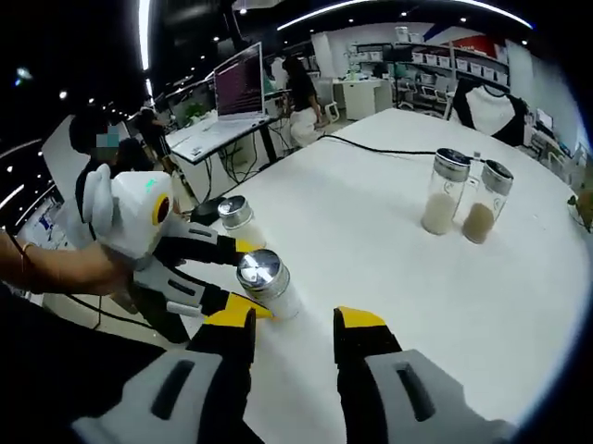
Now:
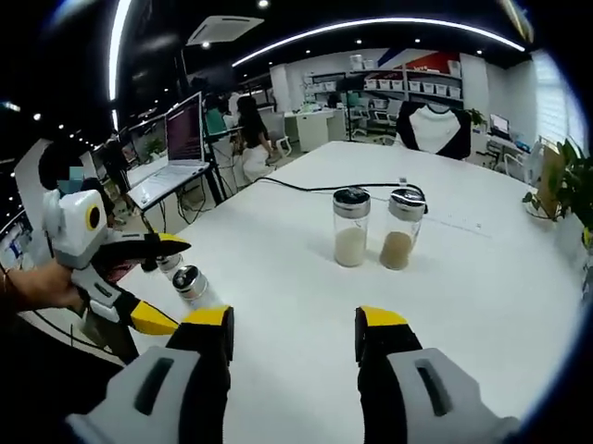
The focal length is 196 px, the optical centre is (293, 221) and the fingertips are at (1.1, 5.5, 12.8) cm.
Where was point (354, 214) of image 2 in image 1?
[455, 176]
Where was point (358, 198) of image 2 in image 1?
[460, 160]
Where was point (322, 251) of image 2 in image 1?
[408, 215]
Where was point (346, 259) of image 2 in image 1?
[435, 225]
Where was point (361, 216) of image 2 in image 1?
[461, 180]
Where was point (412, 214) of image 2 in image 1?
[503, 185]
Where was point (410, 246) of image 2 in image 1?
[492, 221]
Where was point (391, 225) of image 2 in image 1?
[478, 195]
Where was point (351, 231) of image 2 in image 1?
[441, 196]
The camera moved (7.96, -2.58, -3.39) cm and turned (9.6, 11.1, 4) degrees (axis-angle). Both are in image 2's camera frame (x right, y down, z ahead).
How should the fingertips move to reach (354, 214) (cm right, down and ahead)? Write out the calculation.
Match in image 1: (455, 176)
Lens distortion: too large to triangulate
Depth ≈ 25.0 cm
Right of the camera ≈ 8.0 cm
Down from the camera ≈ -1.0 cm
Offset = (right, down, depth) - fingertips = (8.0, -1.0, 25.0) - (1.1, 5.5, 12.8) = (6.9, -6.5, 12.2) cm
If I closed now, would that point be between the fingertips? no
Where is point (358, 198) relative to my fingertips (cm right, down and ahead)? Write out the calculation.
Match in image 1: (460, 160)
Lens distortion: too large to triangulate
Depth ≈ 25.3 cm
Right of the camera ≈ 8.8 cm
Down from the camera ≈ -3.2 cm
Offset = (right, down, depth) - fingertips = (8.8, -3.2, 25.3) - (1.1, 5.5, 12.8) = (7.7, -8.7, 12.5) cm
If I closed now, would that point be between the fingertips? no
